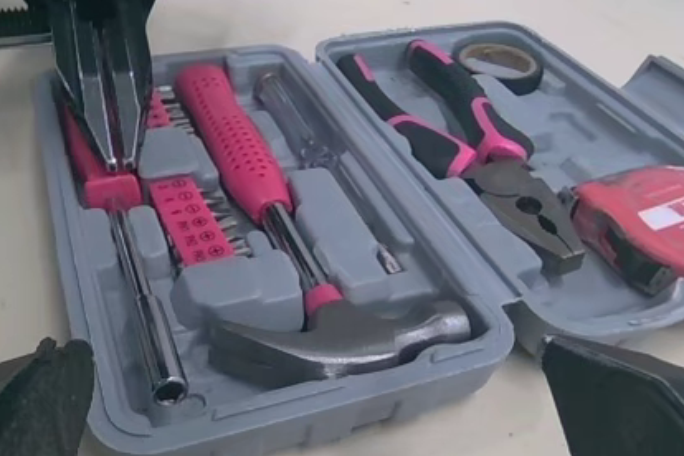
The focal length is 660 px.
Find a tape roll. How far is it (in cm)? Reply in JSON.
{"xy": [513, 65], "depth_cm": 32.9}
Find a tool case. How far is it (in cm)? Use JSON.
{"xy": [593, 129], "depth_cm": 28.3}
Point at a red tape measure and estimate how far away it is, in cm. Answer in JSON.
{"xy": [666, 225], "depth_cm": 21.8}
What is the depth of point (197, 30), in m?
0.35
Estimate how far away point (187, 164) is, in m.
0.23
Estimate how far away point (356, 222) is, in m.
0.22
